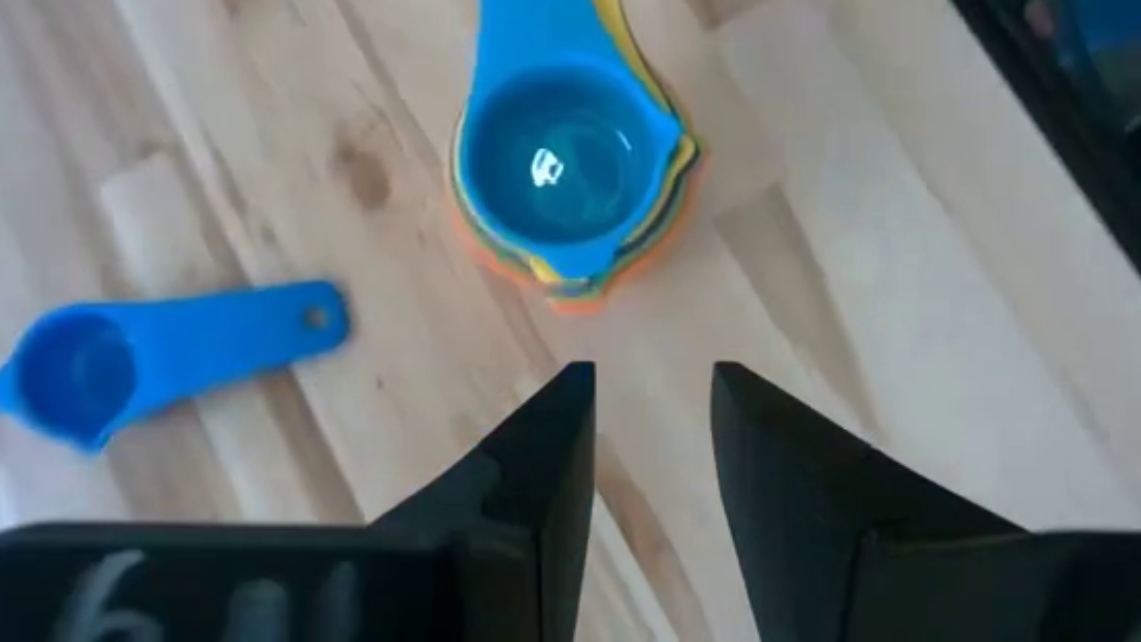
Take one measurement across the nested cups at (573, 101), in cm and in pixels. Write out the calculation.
Actual span: about 6.8 cm
Opposite edges: (468, 89), (678, 114)
Apparent span = sqrt((678 - 468)^2 + (114 - 89)^2) = 211 px
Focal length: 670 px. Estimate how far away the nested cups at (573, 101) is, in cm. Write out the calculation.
Distance from the camera = focal length * actual span / apparent span = 670 * 6.8 / 211 = 21.6 cm
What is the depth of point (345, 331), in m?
0.276
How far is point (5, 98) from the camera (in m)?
0.300
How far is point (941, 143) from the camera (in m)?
0.272
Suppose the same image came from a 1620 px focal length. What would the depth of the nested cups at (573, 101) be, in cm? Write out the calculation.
Distance from the camera = focal length * actual span / apparent span = 1620 * 6.8 / 211 = 52.2 cm
